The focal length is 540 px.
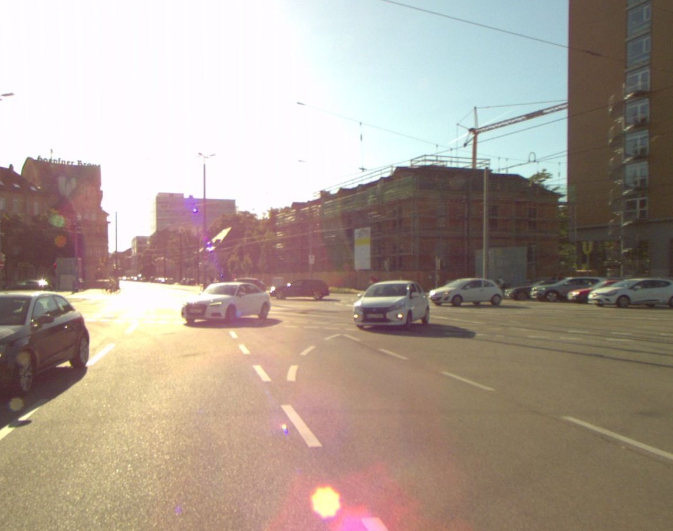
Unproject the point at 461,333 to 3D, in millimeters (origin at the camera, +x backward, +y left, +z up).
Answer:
(-16898, -3489, -2041)

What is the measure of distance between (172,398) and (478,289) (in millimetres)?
25382

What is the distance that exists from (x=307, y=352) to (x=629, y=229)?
228ft

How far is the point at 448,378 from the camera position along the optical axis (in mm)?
9403

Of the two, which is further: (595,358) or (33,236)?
(33,236)

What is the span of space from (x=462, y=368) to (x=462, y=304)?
20200 mm

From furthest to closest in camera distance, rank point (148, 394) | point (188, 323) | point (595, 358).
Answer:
point (188, 323), point (595, 358), point (148, 394)

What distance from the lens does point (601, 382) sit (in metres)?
9.81

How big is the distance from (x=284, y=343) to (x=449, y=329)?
657 centimetres

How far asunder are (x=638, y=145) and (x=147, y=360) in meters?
73.1

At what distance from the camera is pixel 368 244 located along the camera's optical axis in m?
61.5

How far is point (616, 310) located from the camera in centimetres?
2703

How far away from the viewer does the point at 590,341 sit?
51.0ft

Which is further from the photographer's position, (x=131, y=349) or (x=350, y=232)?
(x=350, y=232)

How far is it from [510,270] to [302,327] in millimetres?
40442

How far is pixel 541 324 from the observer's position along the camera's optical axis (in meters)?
19.8

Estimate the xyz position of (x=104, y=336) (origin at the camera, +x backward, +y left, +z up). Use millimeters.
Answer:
(-14513, 6759, -2063)

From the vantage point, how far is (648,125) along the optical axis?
230ft

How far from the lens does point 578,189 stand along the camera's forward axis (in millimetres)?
77504

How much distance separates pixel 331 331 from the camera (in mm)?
16684

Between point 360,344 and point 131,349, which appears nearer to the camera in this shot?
point 131,349

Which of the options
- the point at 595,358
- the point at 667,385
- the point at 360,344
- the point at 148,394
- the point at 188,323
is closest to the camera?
the point at 148,394

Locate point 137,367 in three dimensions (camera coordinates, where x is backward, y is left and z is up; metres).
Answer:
(-9.67, 3.83, -1.95)
